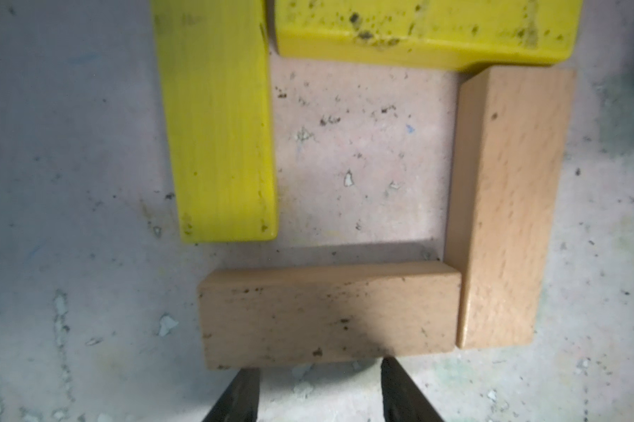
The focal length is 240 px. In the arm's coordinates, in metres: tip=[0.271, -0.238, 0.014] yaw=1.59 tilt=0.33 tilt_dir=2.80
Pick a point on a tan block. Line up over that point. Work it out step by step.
Tan block: at (327, 313)
Going straight down, the gripper lands at: (321, 356)
Error right in the picture: about 0.000 m
Error up in the picture: about 0.025 m
Picture right, in the arm's axes = (cos(yaw), sin(yaw)) = (cos(1.59), sin(1.59)) = (-0.019, 1.000)
Picture up, in the arm's axes = (-sin(yaw), cos(yaw)) = (-1.000, -0.019)
Move = error right * picture right + error up * picture up = 0.000 * (-0.019, 1.000) + 0.025 * (-1.000, -0.019) = (-0.025, 0.000) m
New position = tip + move = (0.271, -0.238) + (-0.025, 0.000) = (0.246, -0.238) m
Distance to move = sqrt((-0.025)^2 + 0.000^2) = 0.025 m
Lined up before the move (within 0.02 m)? 0.025 >= 0.02, so no
